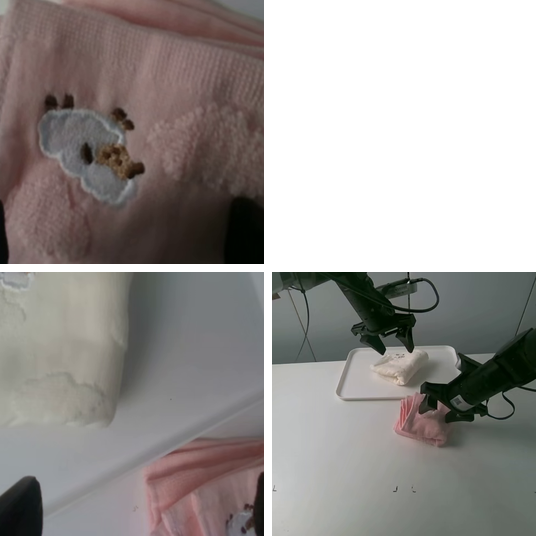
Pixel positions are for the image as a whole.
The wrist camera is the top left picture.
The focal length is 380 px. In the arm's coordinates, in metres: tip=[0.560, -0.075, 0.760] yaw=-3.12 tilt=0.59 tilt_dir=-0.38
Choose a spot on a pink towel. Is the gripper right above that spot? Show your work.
Pink towel: at (164, 88)
Where the gripper would land: (127, 203)
Gap right in the image ≈ 0.009 m
Gap up in the image ≈ 0.039 m
Image right, in the arm's axes = (cos(yaw), sin(yaw)) = (cos(-3.12), sin(-3.12)) = (-1.000, -0.022)
Image up, in the arm's axes = (-sin(yaw), cos(yaw)) = (0.022, -1.000)
Move = gap right · image right + gap up · image up = 0.009 · (-1.000, -0.022) + 0.039 · (0.022, -1.000) = (-0.008, -0.039) m
Target = tip + move = (0.560, -0.075) + (-0.008, -0.039) = (0.552, -0.114) m
Length of the move = √((-0.008)² + (-0.039)²) = 0.040 m
Lined up (within 0.02 m)? 0.040 ≥ 0.02, so no
